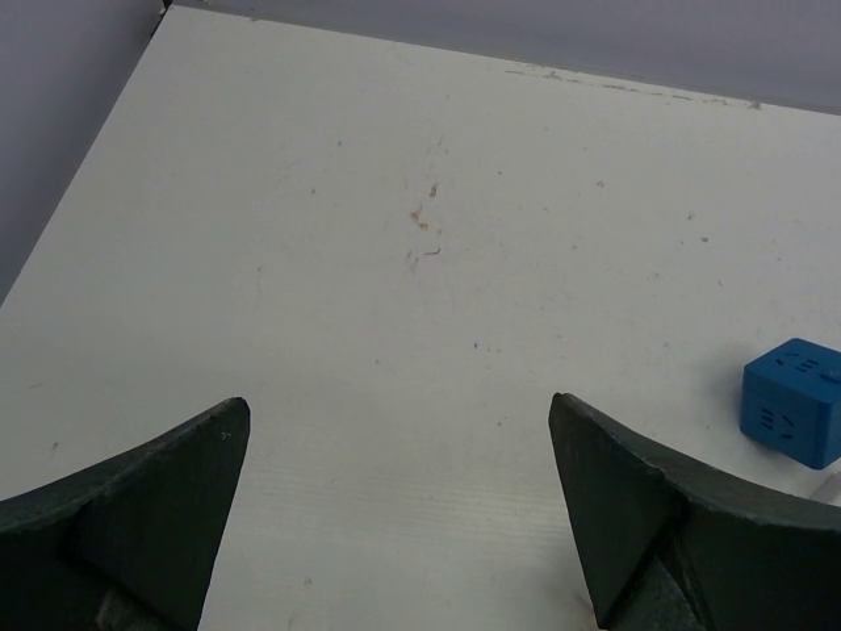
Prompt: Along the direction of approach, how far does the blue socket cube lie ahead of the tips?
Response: 0.110 m

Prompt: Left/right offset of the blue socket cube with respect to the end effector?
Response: right by 0.251 m

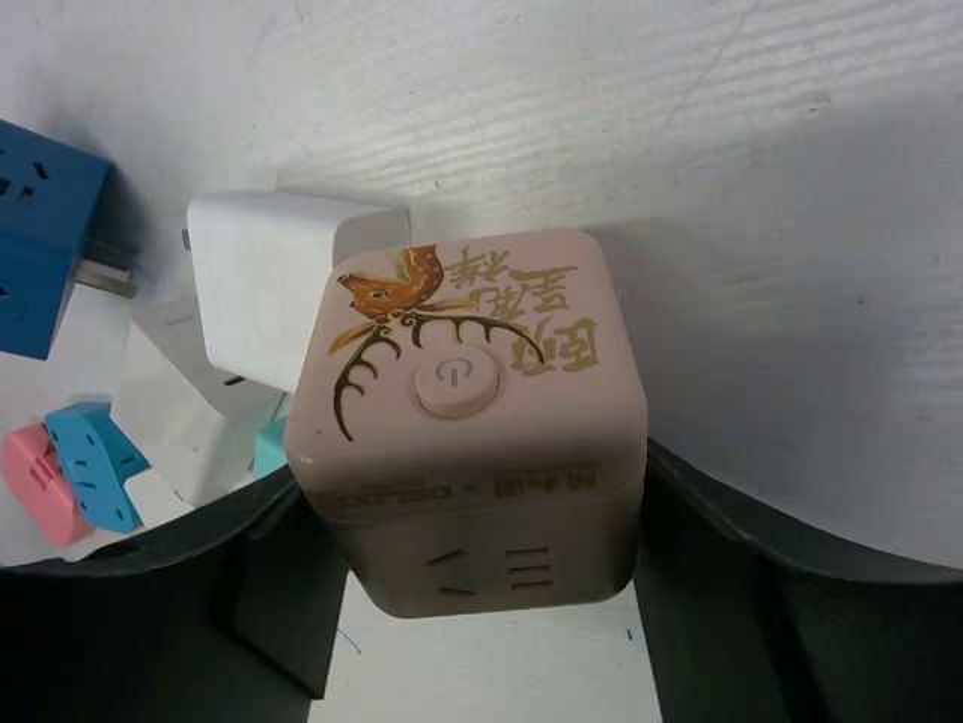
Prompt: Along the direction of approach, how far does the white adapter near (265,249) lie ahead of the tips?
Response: 0.039 m

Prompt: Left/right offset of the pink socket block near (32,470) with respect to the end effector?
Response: left by 0.254 m

